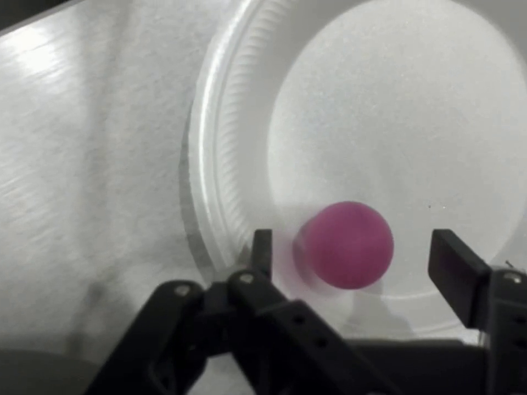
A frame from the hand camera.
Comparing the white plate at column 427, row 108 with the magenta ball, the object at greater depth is the white plate.
